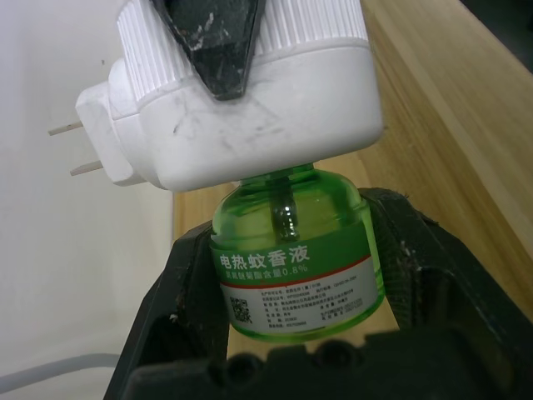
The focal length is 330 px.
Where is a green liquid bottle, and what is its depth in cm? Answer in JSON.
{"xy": [295, 252], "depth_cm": 7.1}
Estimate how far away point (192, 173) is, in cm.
6.5
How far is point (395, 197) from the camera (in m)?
0.084
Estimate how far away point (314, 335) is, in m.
0.072
